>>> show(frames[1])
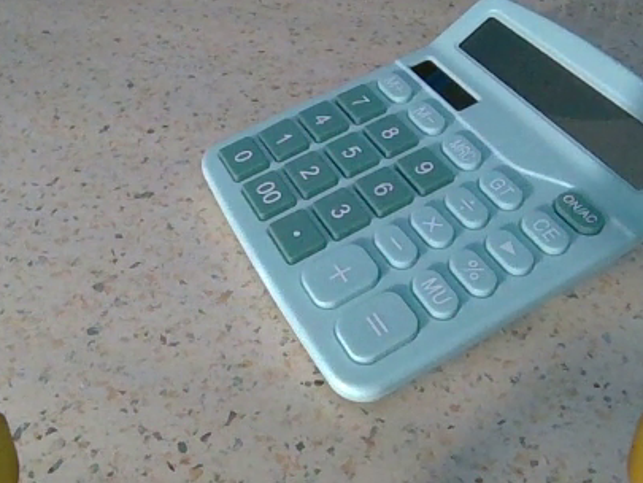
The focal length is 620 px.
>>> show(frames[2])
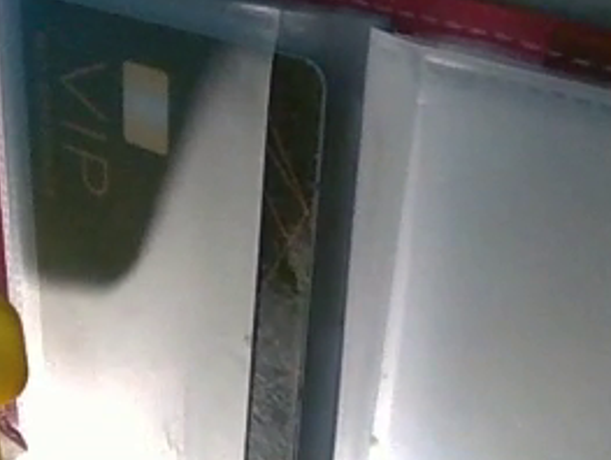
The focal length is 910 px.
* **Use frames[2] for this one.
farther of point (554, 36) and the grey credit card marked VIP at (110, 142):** The grey credit card marked VIP at (110, 142).
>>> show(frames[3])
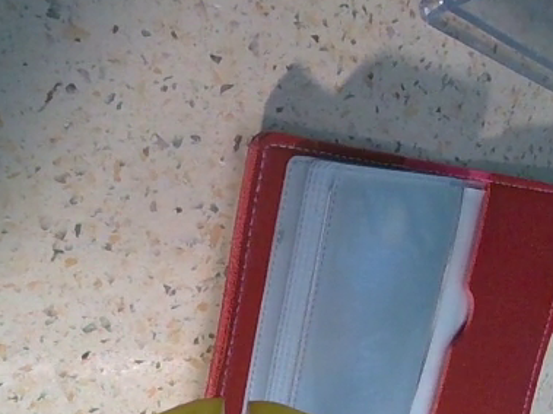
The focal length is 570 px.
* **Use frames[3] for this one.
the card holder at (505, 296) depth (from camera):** 21.9 cm.
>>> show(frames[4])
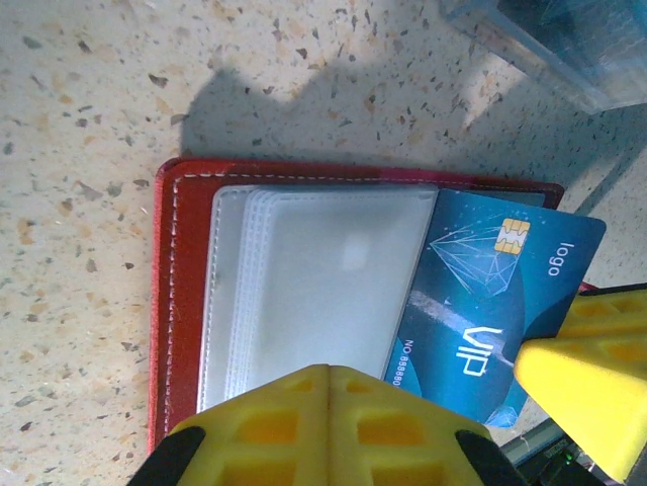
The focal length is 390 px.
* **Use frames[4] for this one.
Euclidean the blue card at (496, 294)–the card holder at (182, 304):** 9.2 cm.
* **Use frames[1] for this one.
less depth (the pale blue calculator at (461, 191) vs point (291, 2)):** The pale blue calculator at (461, 191).
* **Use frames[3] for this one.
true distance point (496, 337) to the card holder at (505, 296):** 1.6 cm.
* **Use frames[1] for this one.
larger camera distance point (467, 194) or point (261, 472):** Point (467, 194).
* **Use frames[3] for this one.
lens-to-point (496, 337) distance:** 22.2 cm.
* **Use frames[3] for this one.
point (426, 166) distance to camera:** 18.8 cm.
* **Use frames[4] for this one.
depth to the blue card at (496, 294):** 12.3 cm.
